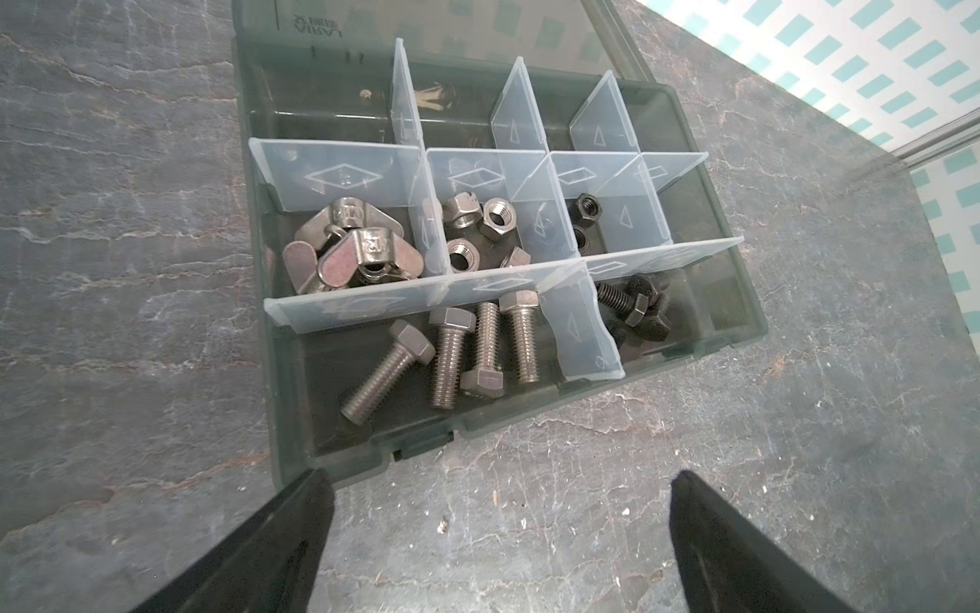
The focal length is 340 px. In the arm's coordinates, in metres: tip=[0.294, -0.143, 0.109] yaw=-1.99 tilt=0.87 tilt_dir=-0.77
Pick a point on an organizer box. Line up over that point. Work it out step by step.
Organizer box: at (705, 297)
Going straight down, the gripper lands at: (423, 460)
Gap right in the picture ≈ 0.214 m
Gap up in the picture ≈ 0.105 m
Picture right, in the arm's axes = (cos(yaw), sin(yaw)) = (cos(-1.99), sin(-1.99)) = (-0.407, -0.913)
Picture up, in the arm's axes = (-sin(yaw), cos(yaw)) = (0.913, -0.407)
Move = gap right × picture right + gap up × picture up = 0.214 × (-0.407, -0.913) + 0.105 × (0.913, -0.407) = (0.009, -0.238) m
Target = tip + move = (0.294, -0.143) + (0.009, -0.238) = (0.303, -0.381) m
Distance to move = √(0.009² + (-0.238)²) = 0.238 m
Lined up before moving (within 0.02 m)? 0.238 ≥ 0.02, so no
